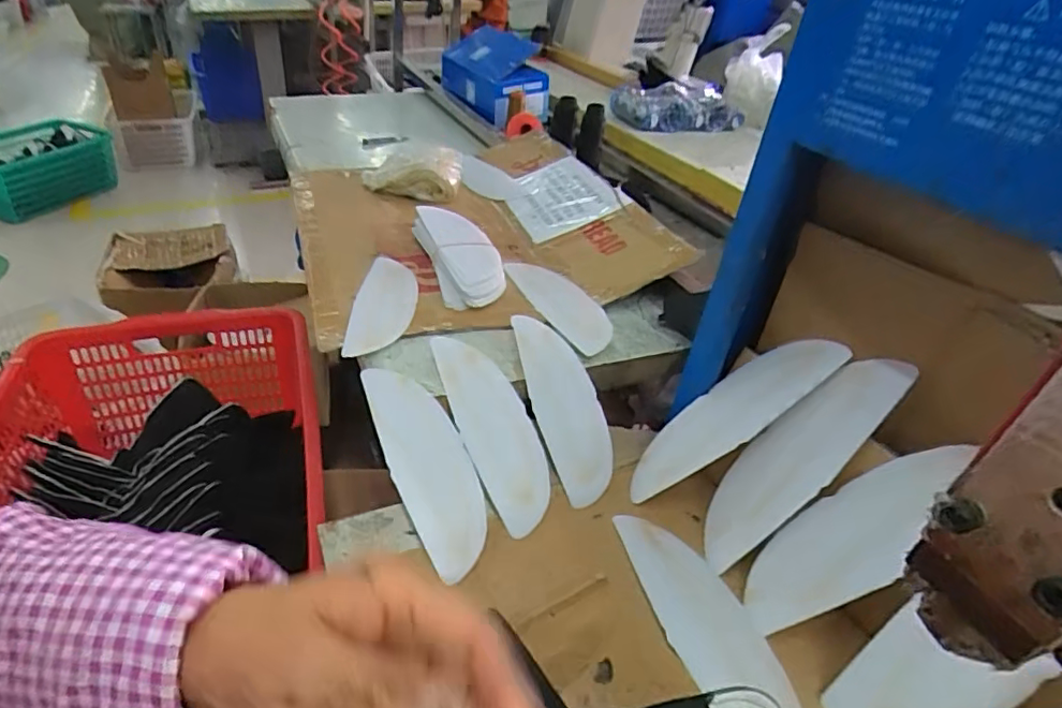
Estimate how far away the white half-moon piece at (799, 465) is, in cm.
50.5
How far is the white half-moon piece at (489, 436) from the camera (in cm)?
61.0
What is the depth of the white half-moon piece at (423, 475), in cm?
57.6
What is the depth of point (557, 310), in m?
0.750
